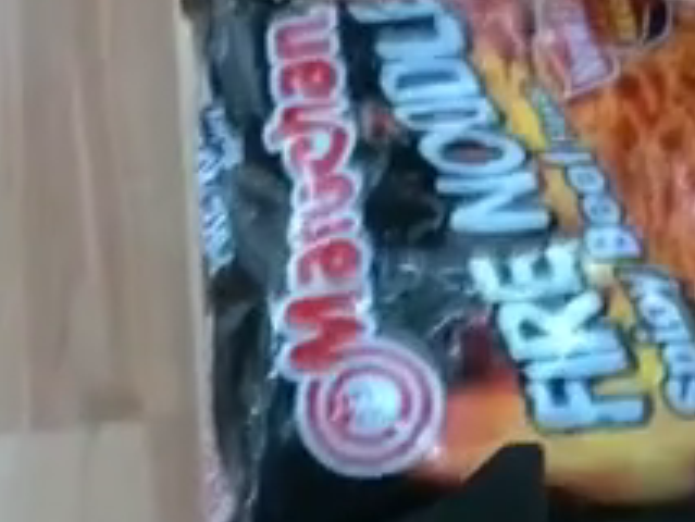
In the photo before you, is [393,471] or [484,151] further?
[484,151]

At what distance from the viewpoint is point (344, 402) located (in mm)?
170

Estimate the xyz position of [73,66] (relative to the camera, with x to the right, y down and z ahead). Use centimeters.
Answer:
(-6.1, -4.4, 26.0)

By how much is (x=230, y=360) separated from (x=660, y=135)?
0.302 feet

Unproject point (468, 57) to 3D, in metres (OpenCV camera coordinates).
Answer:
(0.024, -0.040, 0.211)

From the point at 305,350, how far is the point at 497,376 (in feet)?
0.104

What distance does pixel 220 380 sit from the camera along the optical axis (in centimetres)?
18.1

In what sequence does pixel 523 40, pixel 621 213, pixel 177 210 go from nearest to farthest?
pixel 621 213 < pixel 523 40 < pixel 177 210

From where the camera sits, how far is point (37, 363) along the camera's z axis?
210mm

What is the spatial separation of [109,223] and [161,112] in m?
0.034

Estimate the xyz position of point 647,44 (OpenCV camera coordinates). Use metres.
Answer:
(0.062, -0.045, 0.215)

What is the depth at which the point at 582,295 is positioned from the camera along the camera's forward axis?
178 mm

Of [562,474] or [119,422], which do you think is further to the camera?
[119,422]

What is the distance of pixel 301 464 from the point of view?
0.166m

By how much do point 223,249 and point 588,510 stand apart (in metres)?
0.079

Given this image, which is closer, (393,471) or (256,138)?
(393,471)

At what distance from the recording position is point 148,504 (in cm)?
19.2

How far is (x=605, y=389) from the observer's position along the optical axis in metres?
0.167

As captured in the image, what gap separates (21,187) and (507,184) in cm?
10.5

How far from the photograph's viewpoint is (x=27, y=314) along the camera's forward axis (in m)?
0.217

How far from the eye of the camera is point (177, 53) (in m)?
0.264

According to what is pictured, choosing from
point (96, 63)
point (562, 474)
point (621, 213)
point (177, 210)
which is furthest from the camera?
point (96, 63)
